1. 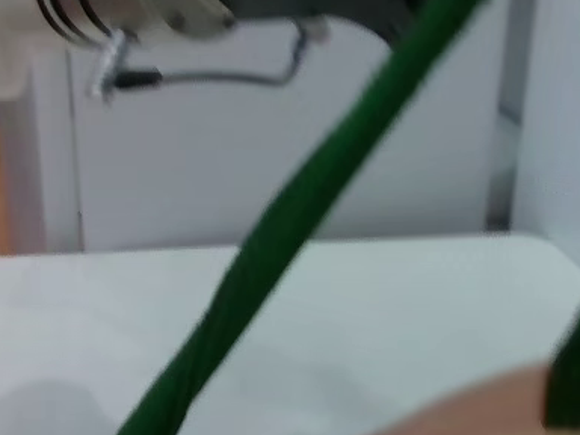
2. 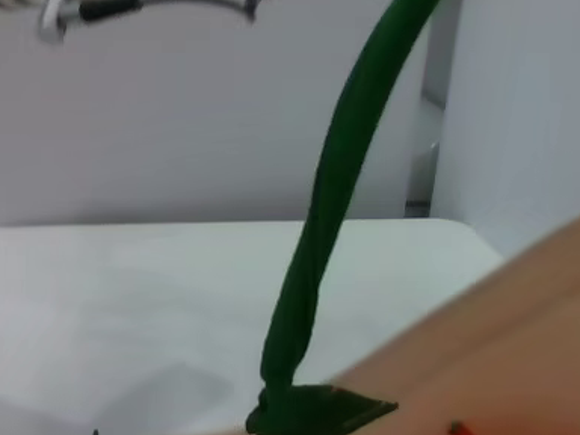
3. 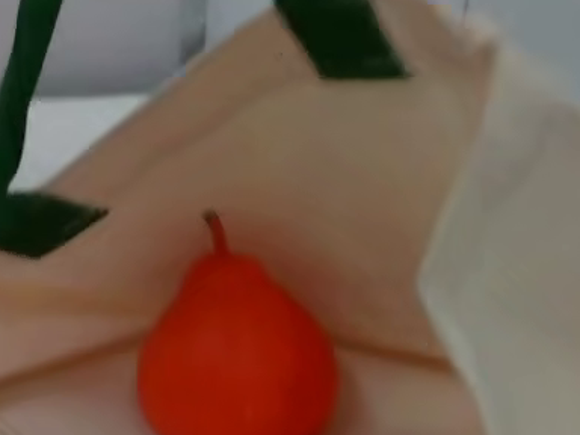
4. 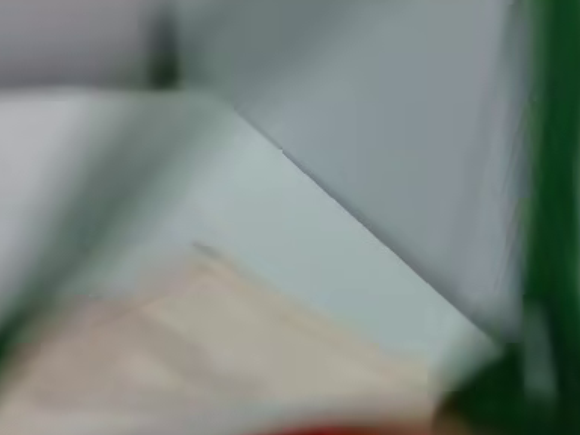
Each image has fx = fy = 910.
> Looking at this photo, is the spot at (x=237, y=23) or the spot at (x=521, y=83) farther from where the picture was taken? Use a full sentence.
Of the spot at (x=237, y=23) and the spot at (x=521, y=83), the one with the larger depth is the spot at (x=237, y=23).
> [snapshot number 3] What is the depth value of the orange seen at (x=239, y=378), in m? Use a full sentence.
The distance between the lens and the orange seen at (x=239, y=378) is 0.360 m.
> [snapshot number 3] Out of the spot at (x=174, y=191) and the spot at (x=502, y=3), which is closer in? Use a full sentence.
Measured from the camera, the closer of the spot at (x=174, y=191) and the spot at (x=502, y=3) is the spot at (x=174, y=191).
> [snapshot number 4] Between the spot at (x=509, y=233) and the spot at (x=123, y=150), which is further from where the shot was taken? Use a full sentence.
Looking at the spot at (x=123, y=150) and the spot at (x=509, y=233), the one further back is the spot at (x=123, y=150).
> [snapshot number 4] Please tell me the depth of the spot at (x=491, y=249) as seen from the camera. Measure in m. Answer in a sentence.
The distance between the camera and the spot at (x=491, y=249) comes out to 0.489 m.
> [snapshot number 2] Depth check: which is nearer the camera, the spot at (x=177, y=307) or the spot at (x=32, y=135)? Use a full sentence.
Of the spot at (x=177, y=307) and the spot at (x=32, y=135), the lower depth value goes to the spot at (x=177, y=307).
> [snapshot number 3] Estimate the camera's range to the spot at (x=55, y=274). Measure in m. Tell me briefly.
The depth at the spot at (x=55, y=274) is 0.405 m.
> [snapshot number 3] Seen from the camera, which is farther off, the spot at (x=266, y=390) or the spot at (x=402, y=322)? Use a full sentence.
Out of the spot at (x=266, y=390) and the spot at (x=402, y=322), the one further from the camera is the spot at (x=402, y=322).
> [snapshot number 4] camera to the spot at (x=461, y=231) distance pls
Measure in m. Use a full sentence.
The distance from the camera to the spot at (x=461, y=231) is 0.507 m.
